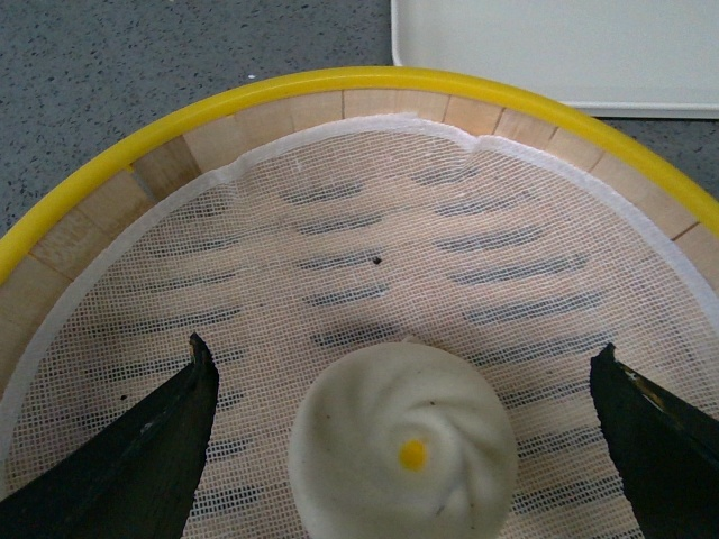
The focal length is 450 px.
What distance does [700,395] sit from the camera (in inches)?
5.11

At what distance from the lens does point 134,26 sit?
238mm

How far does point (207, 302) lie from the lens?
143 millimetres

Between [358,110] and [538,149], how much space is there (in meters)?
0.060

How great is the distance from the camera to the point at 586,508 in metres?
0.122

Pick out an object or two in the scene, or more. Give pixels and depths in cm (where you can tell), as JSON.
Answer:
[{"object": "small cream-white pleated steamed bun", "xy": [403, 442], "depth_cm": 9.6}, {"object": "white mesh liner", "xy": [336, 224]}]

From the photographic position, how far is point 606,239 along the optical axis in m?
0.145

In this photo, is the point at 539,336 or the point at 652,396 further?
the point at 539,336

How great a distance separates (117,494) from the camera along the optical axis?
64 millimetres

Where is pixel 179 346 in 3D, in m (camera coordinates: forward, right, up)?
(0.137, -0.055, -0.022)

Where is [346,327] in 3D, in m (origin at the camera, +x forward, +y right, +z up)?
(0.142, -0.004, -0.016)

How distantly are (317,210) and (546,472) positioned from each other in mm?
107

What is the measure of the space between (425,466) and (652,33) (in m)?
0.272

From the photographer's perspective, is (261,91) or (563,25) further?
(563,25)

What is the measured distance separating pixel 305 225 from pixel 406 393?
0.074m

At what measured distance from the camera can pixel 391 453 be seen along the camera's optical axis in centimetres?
9.5

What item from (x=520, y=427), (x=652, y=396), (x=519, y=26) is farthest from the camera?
(x=519, y=26)

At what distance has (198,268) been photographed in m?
0.146
